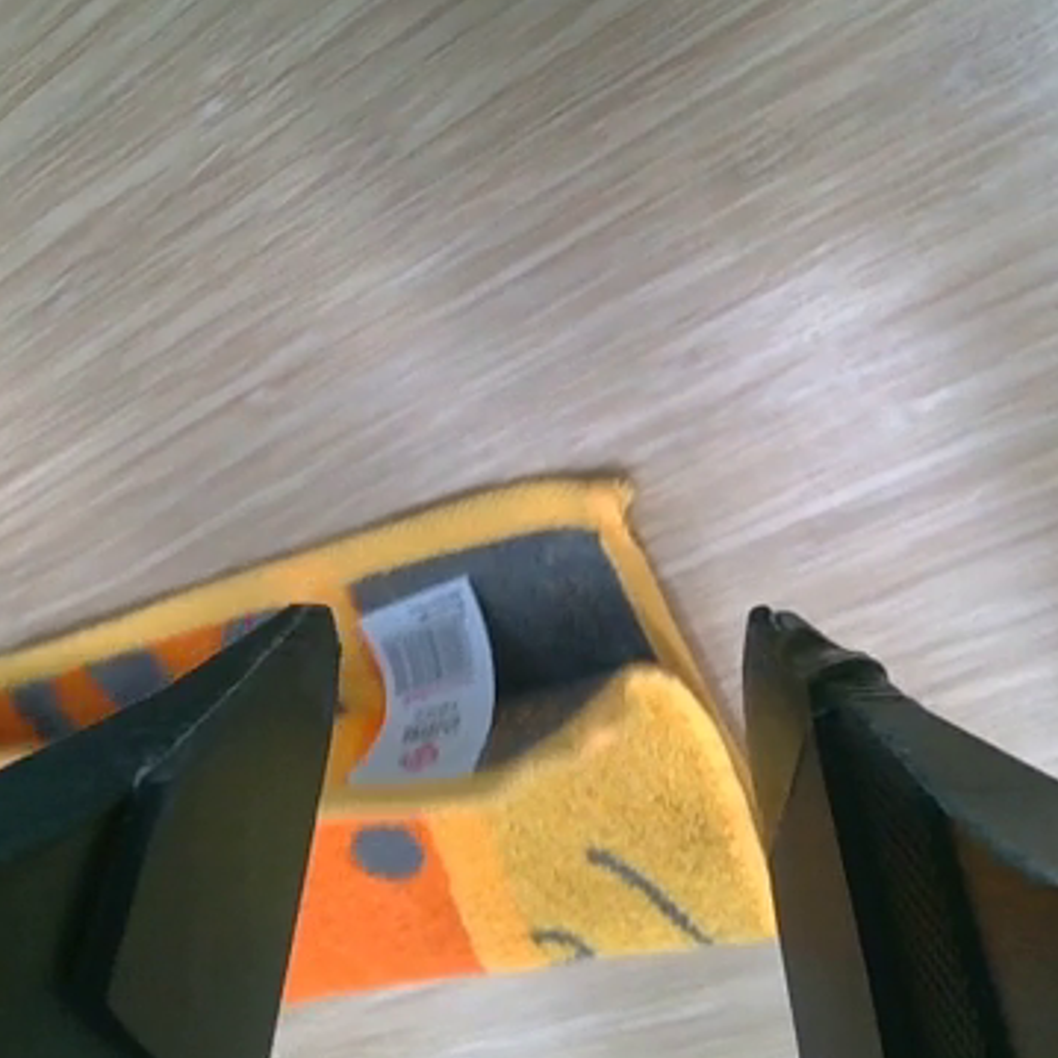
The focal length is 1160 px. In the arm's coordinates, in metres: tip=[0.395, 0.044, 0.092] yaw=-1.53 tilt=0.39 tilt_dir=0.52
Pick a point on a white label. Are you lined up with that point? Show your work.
White label: pixel (428, 670)
Going straight down, the gripper lands at: (622, 371)
Error right in the picture ≈ -0.039 m
Error up in the picture ≈ -0.074 m
Picture right, in the arm's axes = (cos(yaw), sin(yaw)) = (cos(-1.53), sin(-1.53)) = (0.041, -0.999)
Picture up, in the arm's axes = (-sin(yaw), cos(yaw)) = (0.999, 0.041)
Move = error right × picture right + error up × picture up = -0.039 × (0.041, -0.999) + (-0.074) × (0.999, 0.041) = (-0.076, 0.036) m
New position = tip + move = (0.395, 0.044) + (-0.076, 0.036) = (0.319, 0.080) m
Length of the move = √((-0.076)² + 0.036²) = 0.084 m
Lined up (within 0.02 m)? 0.084 ≥ 0.02, so no
